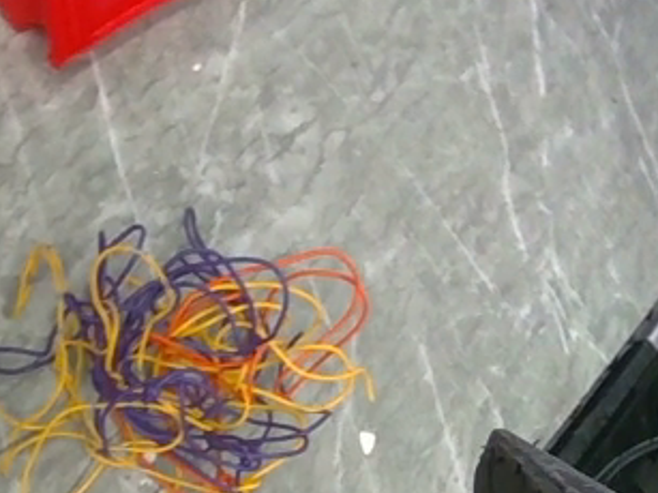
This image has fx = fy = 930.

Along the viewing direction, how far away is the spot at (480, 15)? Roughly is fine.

0.54 m

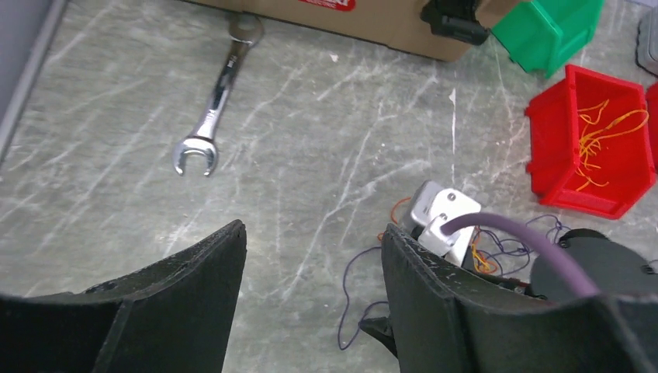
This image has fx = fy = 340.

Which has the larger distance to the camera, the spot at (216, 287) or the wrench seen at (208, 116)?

the wrench seen at (208, 116)

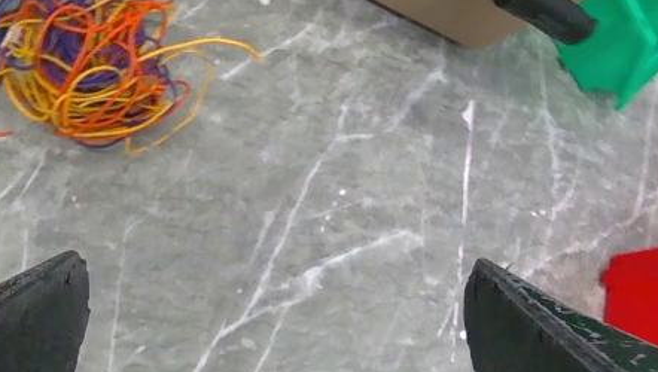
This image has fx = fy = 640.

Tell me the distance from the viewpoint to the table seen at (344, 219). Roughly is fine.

0.40 m

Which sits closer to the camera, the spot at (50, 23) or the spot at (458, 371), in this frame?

the spot at (50, 23)

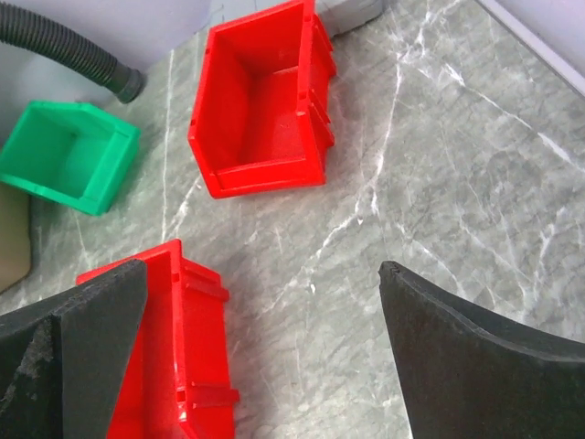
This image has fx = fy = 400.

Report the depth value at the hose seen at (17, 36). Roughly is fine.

0.45 m

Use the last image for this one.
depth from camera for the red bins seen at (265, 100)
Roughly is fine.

0.45 m

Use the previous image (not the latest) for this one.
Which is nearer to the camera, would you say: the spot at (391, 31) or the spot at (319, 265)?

the spot at (319, 265)

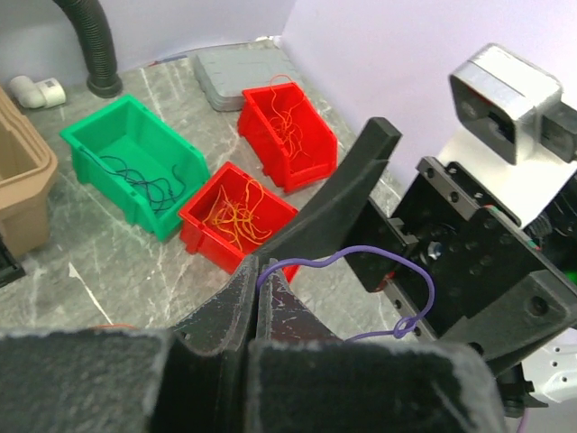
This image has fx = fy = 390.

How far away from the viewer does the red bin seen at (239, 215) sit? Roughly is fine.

0.59 m

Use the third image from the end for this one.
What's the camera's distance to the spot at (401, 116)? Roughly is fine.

0.45 m

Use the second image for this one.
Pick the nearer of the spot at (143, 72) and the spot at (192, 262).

the spot at (192, 262)

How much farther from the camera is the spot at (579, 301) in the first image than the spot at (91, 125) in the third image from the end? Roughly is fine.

0.21 m

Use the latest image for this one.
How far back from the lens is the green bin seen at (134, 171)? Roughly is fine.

0.58 m

